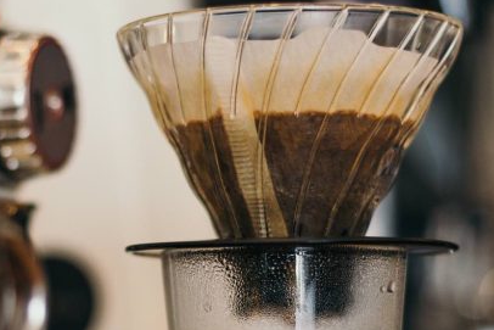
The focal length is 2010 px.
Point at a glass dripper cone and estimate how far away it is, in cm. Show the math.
Pixel: (290, 106)
Edges: (153, 111), (432, 96)
Size in pixels = sqrt((432 - 153)^2 + (111 - 96)^2) = 279 px
Actual size ≈ 9.3 cm
Distance from the camera = focal length * actual size / size in pixels = 2010 * 9.3 / 279 = 67.0 cm
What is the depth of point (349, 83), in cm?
66.4
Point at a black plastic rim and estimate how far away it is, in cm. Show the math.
Pixel: (291, 244)
Edges: (127, 249), (459, 246)
Size in pixels = sqrt((459 - 127)^2 + (249 - 246)^2) = 332 px
Actual size ≈ 11.2 cm
Distance from the camera = focal length * actual size / size in pixels = 2010 * 11.2 / 332 = 67.8 cm
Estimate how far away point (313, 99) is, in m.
0.663
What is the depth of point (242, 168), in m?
0.677
